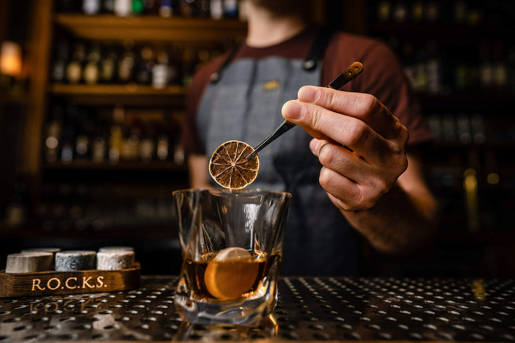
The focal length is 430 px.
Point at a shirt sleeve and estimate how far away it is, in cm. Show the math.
Pixel: (377, 79)
Edges: (335, 35), (431, 134)
Size in pixels = √((431 - 335)² + (134 - 35)²) = 138 px
Real size ≈ 20.1 cm
Depth = focal length × real size / size in pixels = 430 × 20.1 / 138 = 62.6 cm
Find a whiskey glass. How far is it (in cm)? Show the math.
Pixel: (230, 253)
Edges: (219, 323), (237, 190)
Size in pixels = √((237 - 219)² + (323 - 190)²) = 134 px
Real size ≈ 10.8 cm
Depth = focal length × real size / size in pixels = 430 × 10.8 / 134 = 34.7 cm
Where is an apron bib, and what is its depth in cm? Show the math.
Pixel: (282, 157)
Edges: (235, 61), (334, 273)
Size in pixels = √((334 - 235)² + (273 - 61)²) = 234 px
Real size ≈ 36.6 cm
Depth = focal length × real size / size in pixels = 430 × 36.6 / 234 = 67.3 cm
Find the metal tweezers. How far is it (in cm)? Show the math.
Pixel: (333, 85)
Edges: (246, 158), (362, 64)
Size in pixels = √((362 - 246)² + (158 - 64)²) = 149 px
Real size ≈ 13.3 cm
Depth = focal length × real size / size in pixels = 430 × 13.3 / 149 = 38.4 cm
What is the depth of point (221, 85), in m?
0.767
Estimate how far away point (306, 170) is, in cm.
66.6
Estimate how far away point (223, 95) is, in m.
0.743
